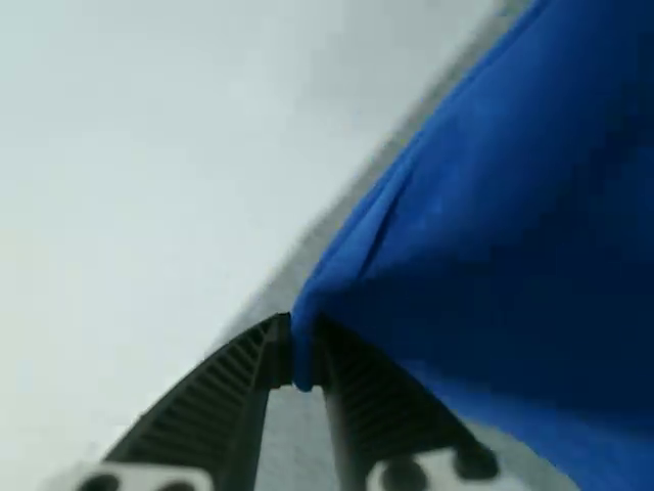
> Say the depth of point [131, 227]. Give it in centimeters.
44.1 cm
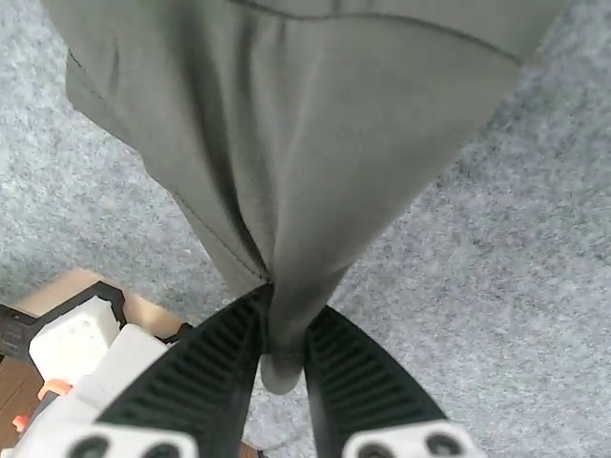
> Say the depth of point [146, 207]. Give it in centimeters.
20.9 cm
